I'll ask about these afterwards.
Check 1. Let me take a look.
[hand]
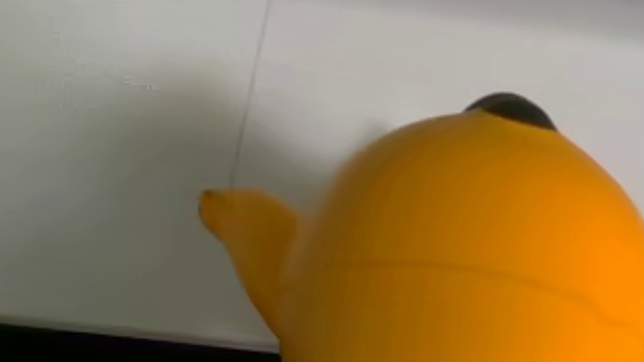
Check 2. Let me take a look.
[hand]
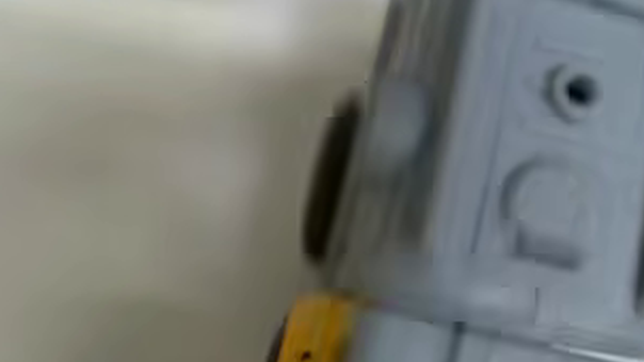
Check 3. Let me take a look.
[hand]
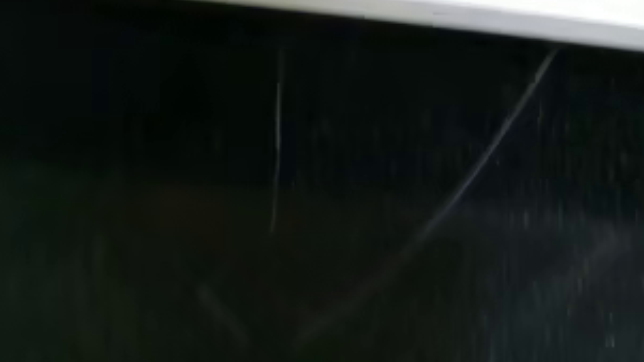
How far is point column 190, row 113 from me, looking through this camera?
Around 0.276 meters.
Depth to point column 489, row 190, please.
It's 0.258 meters away.
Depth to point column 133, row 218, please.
It's about 0.262 meters away.
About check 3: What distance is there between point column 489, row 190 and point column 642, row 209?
Looks like 0.060 meters.
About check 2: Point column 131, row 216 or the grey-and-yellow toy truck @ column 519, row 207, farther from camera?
Point column 131, row 216 lies farther out.
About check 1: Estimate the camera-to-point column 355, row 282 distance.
Roughly 0.077 meters.
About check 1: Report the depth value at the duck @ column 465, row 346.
Looks like 0.069 meters.
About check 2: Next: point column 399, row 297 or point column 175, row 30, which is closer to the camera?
Point column 399, row 297 is in front.
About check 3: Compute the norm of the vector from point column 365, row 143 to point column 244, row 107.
Looks like 0.049 meters.
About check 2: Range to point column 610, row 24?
Maybe 0.093 meters.
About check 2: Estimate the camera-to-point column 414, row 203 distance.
Close to 0.090 meters.
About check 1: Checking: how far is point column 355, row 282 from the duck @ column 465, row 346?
Best guess: 0.015 meters.
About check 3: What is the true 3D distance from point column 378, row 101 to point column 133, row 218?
0.101 meters or so.
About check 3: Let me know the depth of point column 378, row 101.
Depth: 0.273 meters.
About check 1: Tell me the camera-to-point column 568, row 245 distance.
Somewhere near 0.074 meters.
